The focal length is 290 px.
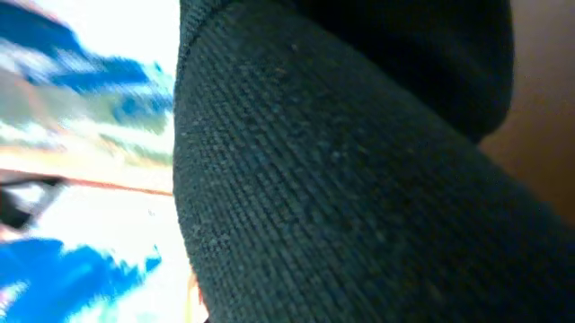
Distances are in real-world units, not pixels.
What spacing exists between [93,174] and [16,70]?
0.997ft

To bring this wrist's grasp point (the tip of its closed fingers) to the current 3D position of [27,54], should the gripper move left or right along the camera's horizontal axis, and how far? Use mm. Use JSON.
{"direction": "left", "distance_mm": 633}

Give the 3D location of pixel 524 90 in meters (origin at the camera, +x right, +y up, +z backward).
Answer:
(0.149, 0.044, -0.179)

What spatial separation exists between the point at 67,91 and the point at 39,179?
1.747ft

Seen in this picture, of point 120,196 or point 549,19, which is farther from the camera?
point 120,196

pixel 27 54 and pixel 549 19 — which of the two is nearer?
pixel 549 19

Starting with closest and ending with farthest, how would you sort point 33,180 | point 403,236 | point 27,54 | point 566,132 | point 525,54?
point 403,236, point 566,132, point 525,54, point 33,180, point 27,54

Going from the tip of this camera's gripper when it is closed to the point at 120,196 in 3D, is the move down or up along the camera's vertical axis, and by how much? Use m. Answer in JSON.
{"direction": "down", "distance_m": 0.066}

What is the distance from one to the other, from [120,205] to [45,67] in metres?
0.398

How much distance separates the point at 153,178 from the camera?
868mm

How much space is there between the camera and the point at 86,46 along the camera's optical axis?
76.0 centimetres

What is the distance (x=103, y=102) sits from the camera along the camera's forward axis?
31.23 inches

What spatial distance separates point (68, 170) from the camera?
30.61 inches

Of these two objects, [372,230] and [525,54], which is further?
[525,54]

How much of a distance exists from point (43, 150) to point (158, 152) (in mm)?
276

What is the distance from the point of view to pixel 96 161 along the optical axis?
31.58 inches

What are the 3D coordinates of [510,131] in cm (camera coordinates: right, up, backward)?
(14.3, 1.8, -18.3)

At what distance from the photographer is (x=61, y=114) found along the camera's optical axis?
75.5 centimetres

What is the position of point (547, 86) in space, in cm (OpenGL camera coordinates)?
(15.4, 4.3, -16.9)

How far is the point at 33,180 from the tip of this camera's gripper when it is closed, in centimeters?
38.5

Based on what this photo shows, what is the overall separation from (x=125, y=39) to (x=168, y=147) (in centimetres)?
31.8

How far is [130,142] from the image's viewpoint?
2.728ft

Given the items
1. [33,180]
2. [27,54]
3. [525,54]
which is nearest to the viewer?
[525,54]

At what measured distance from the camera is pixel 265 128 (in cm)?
6.6

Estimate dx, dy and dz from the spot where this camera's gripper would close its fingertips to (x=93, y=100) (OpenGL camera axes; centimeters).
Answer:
(-51.6, 19.6, -68.8)

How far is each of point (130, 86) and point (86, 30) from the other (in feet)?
0.555

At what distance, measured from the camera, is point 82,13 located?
2.444 feet
